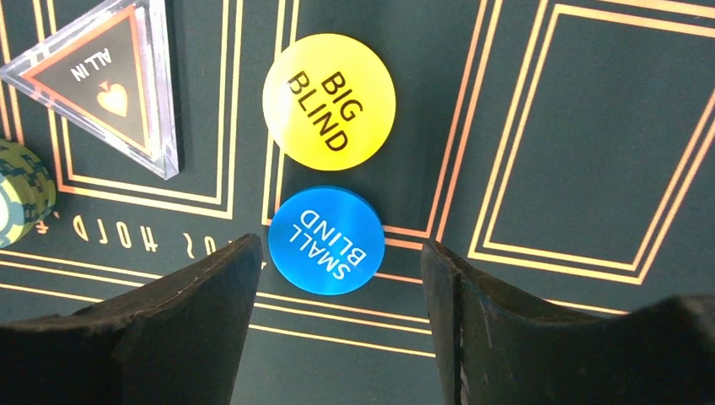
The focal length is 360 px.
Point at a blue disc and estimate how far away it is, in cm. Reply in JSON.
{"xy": [326, 240], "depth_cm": 15.3}
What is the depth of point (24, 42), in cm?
13.9
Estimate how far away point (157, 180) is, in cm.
15.5
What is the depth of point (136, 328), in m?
0.065
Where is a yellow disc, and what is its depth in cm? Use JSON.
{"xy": [329, 101], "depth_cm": 13.5}
